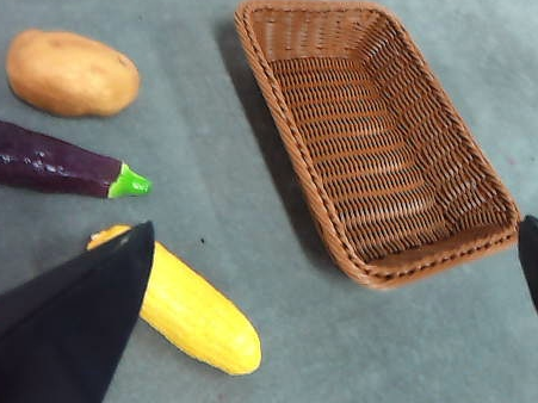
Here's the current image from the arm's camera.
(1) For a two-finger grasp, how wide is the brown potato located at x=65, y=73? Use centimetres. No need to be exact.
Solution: My estimate is 6 centimetres.
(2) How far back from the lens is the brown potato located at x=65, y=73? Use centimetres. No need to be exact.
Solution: The camera is 40 centimetres from the brown potato located at x=65, y=73.
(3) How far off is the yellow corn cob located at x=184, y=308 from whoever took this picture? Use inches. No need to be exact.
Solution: Around 14 inches.
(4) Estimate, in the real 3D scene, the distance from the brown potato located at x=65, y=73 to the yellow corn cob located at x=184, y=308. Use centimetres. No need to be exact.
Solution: Just about 19 centimetres.
